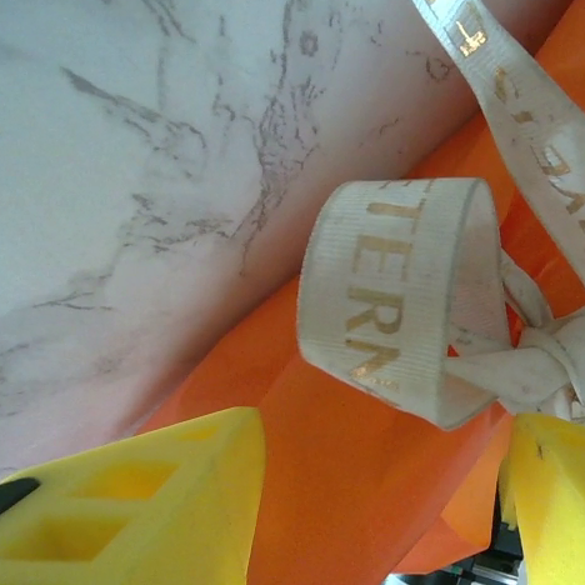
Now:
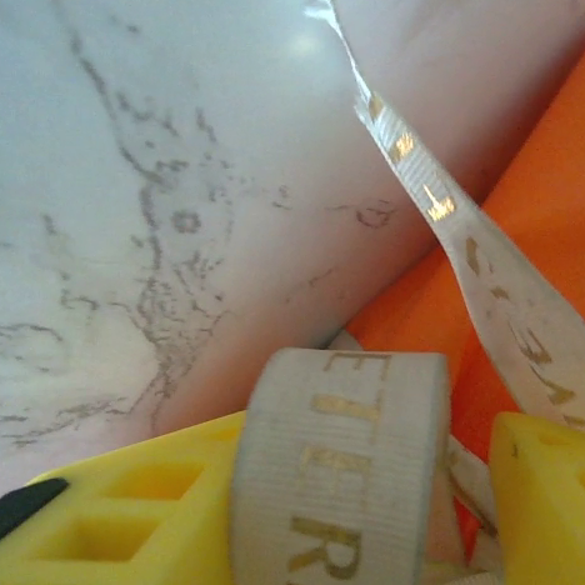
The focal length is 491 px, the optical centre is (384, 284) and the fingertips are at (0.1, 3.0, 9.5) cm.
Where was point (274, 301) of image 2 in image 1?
[351, 144]
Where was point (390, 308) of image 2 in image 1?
[442, 162]
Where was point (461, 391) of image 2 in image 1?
[509, 227]
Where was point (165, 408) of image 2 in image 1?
[255, 240]
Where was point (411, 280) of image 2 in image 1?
[458, 142]
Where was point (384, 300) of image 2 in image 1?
[434, 158]
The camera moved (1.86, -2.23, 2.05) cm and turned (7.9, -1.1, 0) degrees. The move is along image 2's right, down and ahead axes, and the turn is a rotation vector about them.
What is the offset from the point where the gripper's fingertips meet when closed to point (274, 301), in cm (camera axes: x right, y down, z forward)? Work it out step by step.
Match in image 1: (351, 144)
Lens distortion: small
With the camera's turn undone = (351, 144) rotated by (-7.9, 1.1, 0) degrees = (361, 215)
Shift in x = 361 − 274 = 87 px
Pixels from centre = 361 − 384 = -23 px
Depth = (focal length × move right − pixels from centre × move ahead) / shift = (491 × 1.86 − (-23) × 2.05) / 87 = (913.26 − (-47.15)) / 87 = 960.41 / 87 = 11.0 cm
Right of the camera = (x − centre x) × depth / focal length = (274 − 384) × 11.0 / 491 = -2.5 cm
Down from the camera = (y − centre y) × depth / focal length = (301 − 284) × 11.0 / 491 = 0.4 cm
Offset = (right, down, depth) − fingertips = (-2.5, 0.4, 11.0) − (0.1, 3.0, 9.5) = (-2.6, -2.6, 1.5) cm
Between the fingers? no
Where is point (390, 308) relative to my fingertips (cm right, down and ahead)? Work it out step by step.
Match in image 1: (442, 162)
Lens distortion: small
With the camera's turn undone = (442, 162) rotated by (-7.9, 1.1, 0) degrees = (450, 232)
Shift in y = 232 − 308 = -76 px
Pixels from centre = 232 − 284 = -52 px
Depth = (focal length × move down − pixels from centre × move ahead) / shift = (491 × (-2.23) − (-52) × 2.05) / (-76) = (-1094.93 − (-106.6)) / (-76) = -988.33 / (-76) = 13.0 cm
Right of the camera = (x − centre x) × depth / focal length = (390 − 384) × 13.0 / 491 = 0.2 cm
Down from the camera = (y − centre y) × depth / focal length = (308 − 284) × 13.0 / 491 = 0.6 cm
Offset = (right, down, depth) − fingertips = (0.2, 0.6, 13.0) − (0.1, 3.0, 9.5) = (0.1, -2.4, 3.5) cm
Between the fingers? no
